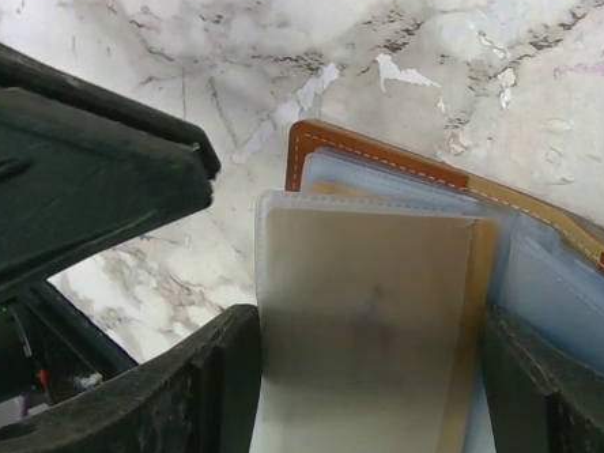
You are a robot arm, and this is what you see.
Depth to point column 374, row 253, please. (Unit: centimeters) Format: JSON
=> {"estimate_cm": 13.7}
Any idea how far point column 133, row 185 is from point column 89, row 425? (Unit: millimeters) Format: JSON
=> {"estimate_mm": 66}
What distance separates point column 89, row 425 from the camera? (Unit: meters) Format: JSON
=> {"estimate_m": 0.079}
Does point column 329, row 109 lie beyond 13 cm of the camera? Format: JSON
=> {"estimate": true}
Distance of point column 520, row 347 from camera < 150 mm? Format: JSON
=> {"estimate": true}
